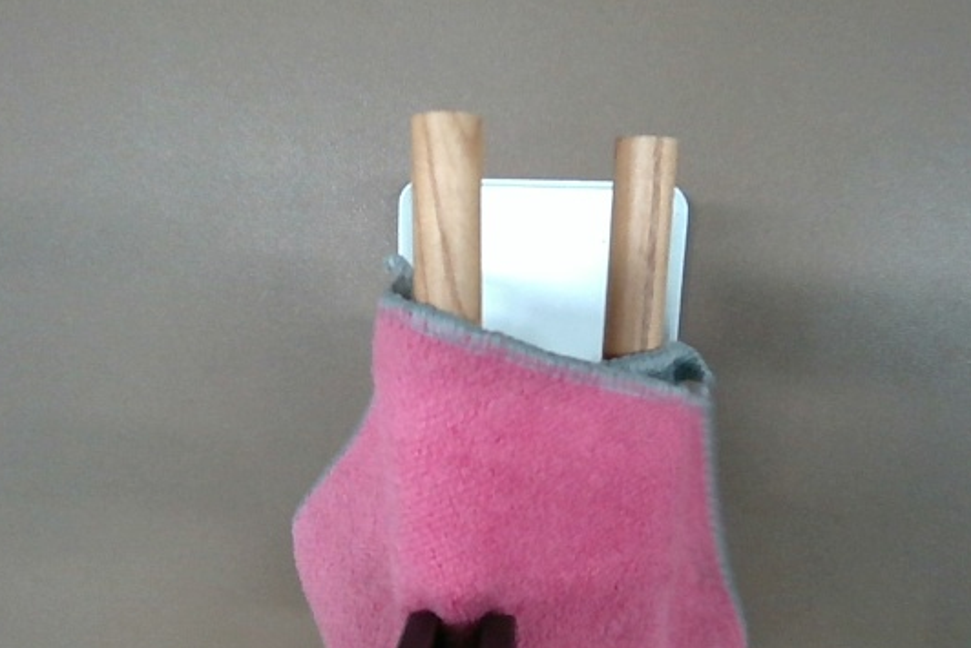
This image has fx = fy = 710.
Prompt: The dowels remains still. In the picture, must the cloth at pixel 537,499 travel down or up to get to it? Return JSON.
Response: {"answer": "up"}

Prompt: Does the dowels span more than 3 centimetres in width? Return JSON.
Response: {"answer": false}

